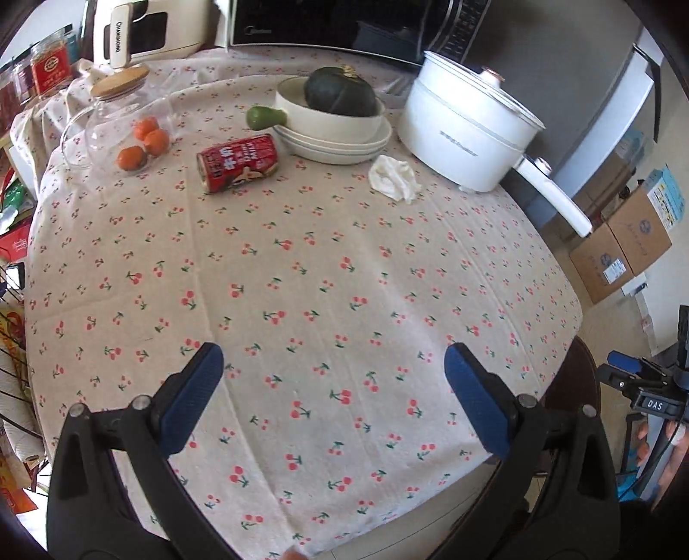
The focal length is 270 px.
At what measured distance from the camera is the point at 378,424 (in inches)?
7.33

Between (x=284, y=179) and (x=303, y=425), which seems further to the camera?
(x=284, y=179)

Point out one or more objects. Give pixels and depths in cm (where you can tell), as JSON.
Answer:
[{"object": "white electric pot", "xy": [467, 129], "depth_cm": 29.7}, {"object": "dark squash", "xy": [339, 92], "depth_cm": 27.1}, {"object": "microwave", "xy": [344, 21]}, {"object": "red can", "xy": [238, 161], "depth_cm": 24.7}, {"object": "glass jar", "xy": [120, 120]}, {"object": "cherry-print tablecloth", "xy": [301, 301], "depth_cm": 22.9}]

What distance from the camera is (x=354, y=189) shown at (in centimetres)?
31.1

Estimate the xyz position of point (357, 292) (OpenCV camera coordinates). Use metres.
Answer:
(0.023, 0.019, 0.246)

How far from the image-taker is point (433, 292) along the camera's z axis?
0.258 m

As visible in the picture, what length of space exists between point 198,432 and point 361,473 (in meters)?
0.128

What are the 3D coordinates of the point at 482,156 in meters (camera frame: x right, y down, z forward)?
(0.219, -0.169, 0.318)

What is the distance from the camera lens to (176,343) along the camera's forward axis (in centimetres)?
18.2

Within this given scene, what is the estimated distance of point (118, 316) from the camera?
0.175 meters

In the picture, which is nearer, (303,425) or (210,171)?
(303,425)

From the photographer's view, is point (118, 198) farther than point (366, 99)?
No

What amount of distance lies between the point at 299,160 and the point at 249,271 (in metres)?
0.171

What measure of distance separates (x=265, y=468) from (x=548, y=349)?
353mm

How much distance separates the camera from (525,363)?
0.766 ft

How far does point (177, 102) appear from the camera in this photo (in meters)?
0.305

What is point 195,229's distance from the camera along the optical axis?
23.9cm

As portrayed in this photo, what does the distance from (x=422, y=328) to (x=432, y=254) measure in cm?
9.4
